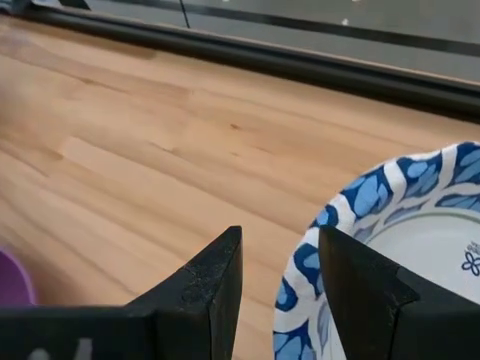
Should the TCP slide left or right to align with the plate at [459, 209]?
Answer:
Right!
